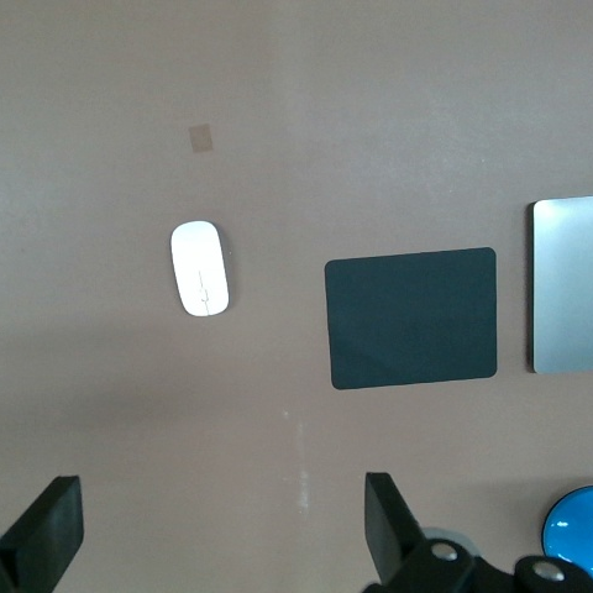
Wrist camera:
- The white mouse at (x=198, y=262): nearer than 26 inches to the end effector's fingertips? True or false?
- true
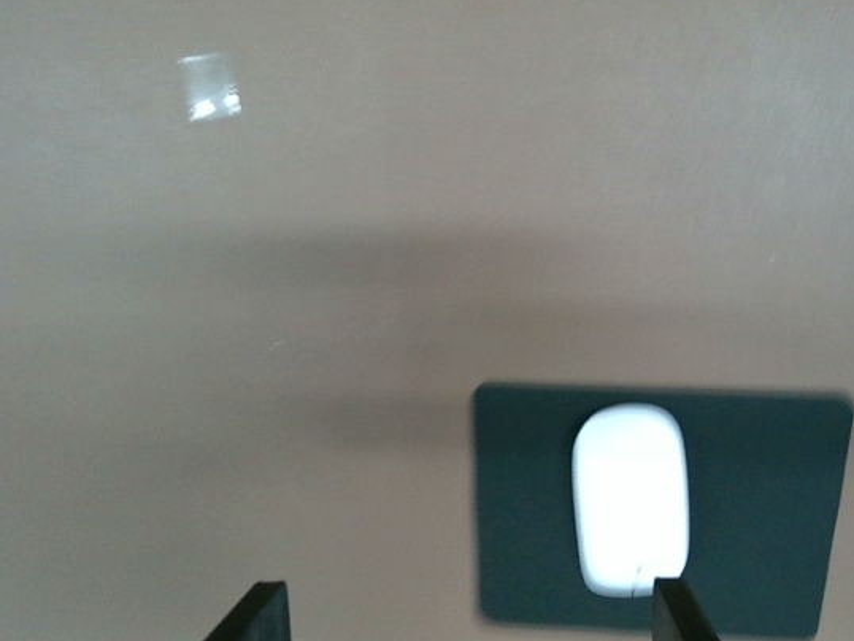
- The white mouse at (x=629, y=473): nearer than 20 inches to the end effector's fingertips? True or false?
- true
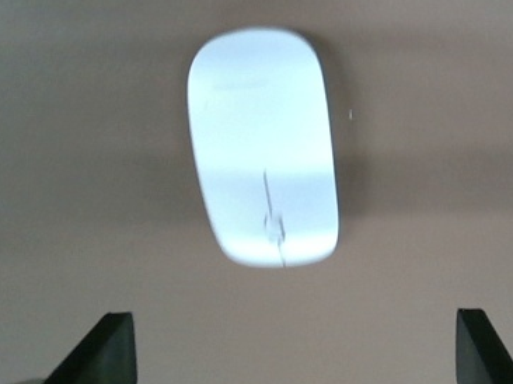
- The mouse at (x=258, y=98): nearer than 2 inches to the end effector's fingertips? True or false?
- false
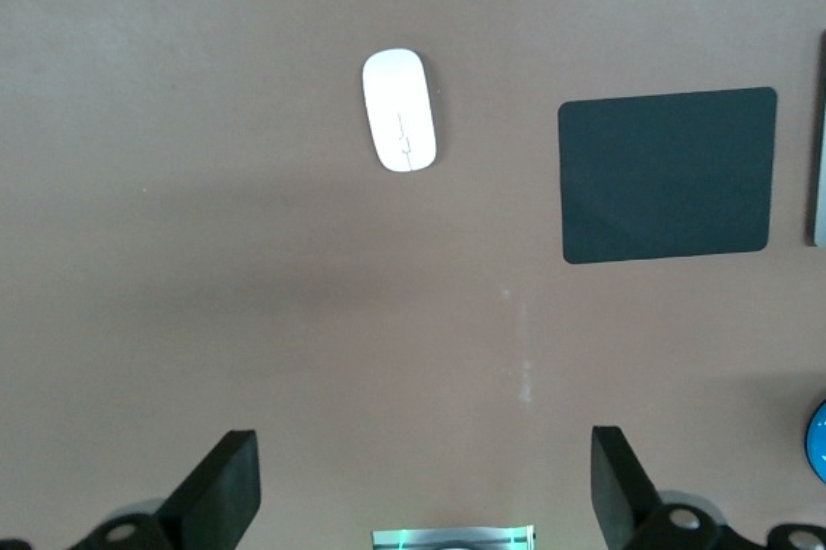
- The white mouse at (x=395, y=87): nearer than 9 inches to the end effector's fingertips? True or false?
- false
